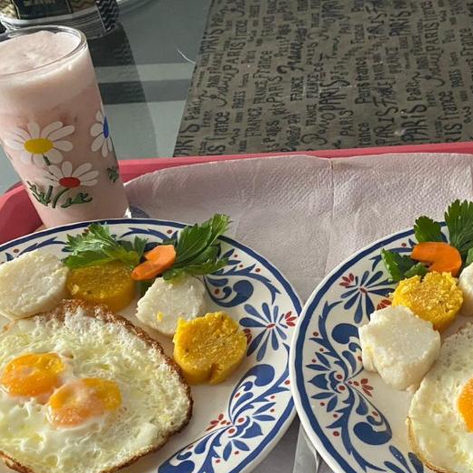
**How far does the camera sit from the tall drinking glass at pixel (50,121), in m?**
Looks like 0.59m.

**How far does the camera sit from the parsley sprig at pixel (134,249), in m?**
Looks like 0.60m.

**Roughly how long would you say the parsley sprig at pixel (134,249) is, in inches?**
About 4in, I think.

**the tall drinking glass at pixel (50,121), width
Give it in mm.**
Around 72mm across.

